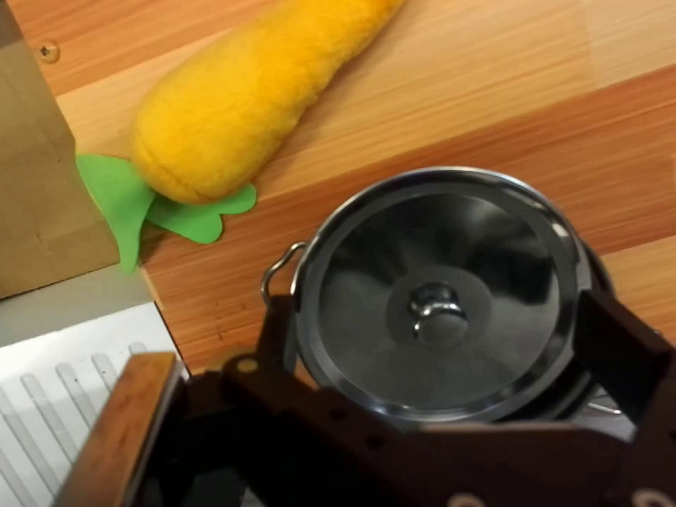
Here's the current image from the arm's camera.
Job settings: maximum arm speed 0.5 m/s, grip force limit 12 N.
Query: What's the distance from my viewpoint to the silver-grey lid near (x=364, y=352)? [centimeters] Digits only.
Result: 17.7
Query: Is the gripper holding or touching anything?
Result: The gripper's jaws are on either side of the lidded metal pot, but it isn't clear whether they are touching it.
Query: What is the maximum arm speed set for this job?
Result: The maximum arm speed is 0.5 m/s.
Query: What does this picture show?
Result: A dark gripper is positioned around a lidded metal pot on a wood-grain surface, with a yellow plush toy that has green leaf-like pieces, a brown cardboard-like object and a white ridged item nearby.
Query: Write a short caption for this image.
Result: A gripper reaches around shiny metal cookware beside a soft yellow toy on a wooden surface.
